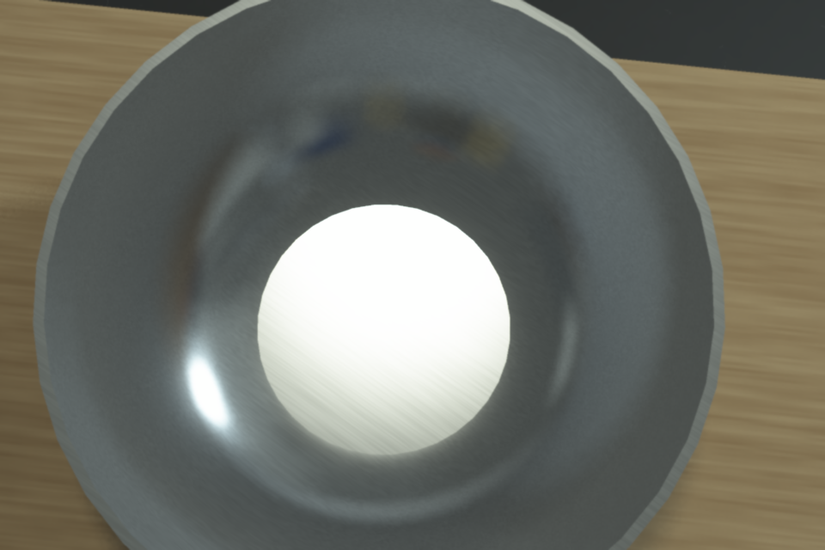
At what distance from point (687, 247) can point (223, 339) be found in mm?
145

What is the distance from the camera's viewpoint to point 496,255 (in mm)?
444

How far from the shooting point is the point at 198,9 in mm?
1383

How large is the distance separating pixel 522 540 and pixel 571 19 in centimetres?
103.9

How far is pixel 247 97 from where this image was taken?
42.7 cm

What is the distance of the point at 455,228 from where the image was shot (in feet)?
1.465

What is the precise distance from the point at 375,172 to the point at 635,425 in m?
0.116

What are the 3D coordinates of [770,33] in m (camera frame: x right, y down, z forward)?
(0.351, -0.237, 1.376)

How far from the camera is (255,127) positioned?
0.434 meters

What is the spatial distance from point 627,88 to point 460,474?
0.127 m

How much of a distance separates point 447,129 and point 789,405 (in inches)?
5.42

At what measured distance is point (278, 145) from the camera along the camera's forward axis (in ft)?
1.441

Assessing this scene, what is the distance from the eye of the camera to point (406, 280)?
0.443 meters

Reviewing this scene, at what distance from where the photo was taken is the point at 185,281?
1.421 ft

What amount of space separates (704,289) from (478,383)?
8.2 centimetres

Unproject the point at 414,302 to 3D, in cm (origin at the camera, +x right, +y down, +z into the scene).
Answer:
(0.1, 0.9, 44.2)

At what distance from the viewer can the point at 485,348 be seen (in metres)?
0.439

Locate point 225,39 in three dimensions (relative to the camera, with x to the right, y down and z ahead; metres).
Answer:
(-0.054, -0.069, 0.408)
